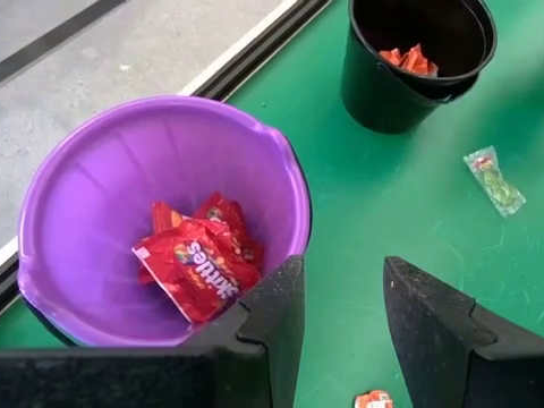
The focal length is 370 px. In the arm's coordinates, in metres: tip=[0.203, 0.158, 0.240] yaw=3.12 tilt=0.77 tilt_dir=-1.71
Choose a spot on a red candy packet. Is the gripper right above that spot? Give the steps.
Red candy packet: at (202, 273)
Spot straight below the gripper: (293, 337)
Offset right in the picture ≈ -0.077 m
Offset up in the picture ≈ 0.041 m
Picture right, in the arm's axes = (cos(yaw), sin(yaw)) = (cos(3.12), sin(3.12)) = (-1.000, 0.022)
Picture up, in the arm's axes = (-sin(yaw), cos(yaw)) = (-0.022, -1.000)
Move = offset right · picture right + offset up · picture up = -0.077 · (-1.000, 0.022) + 0.041 · (-0.022, -1.000) = (0.076, -0.043) m
Goal = tip + move = (0.203, 0.158) + (0.076, -0.043) = (0.279, 0.115) m
Distance to move = √(0.076² + (-0.043)²) = 0.087 m
Lined up (within 0.02 m)? 0.087 ≥ 0.02, so no
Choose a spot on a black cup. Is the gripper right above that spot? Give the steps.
Black cup: at (391, 96)
Spot straight below the gripper: (293, 337)
Offset right in the picture ≈ 0.083 m
Offset up in the picture ≈ 0.213 m
Picture right, in the arm's axes = (cos(yaw), sin(yaw)) = (cos(3.12), sin(3.12)) = (-1.000, 0.022)
Picture up, in the arm's axes = (-sin(yaw), cos(yaw)) = (-0.022, -1.000)
Move = offset right · picture right + offset up · picture up = 0.083 · (-1.000, 0.022) + 0.213 · (-0.022, -1.000) = (-0.088, -0.211) m
Goal = tip + move = (0.203, 0.158) + (-0.088, -0.211) = (0.115, -0.053) m
Distance to move = √((-0.088)² + (-0.211)²) = 0.229 m
Lined up (within 0.02 m)? 0.229 ≥ 0.02, so no
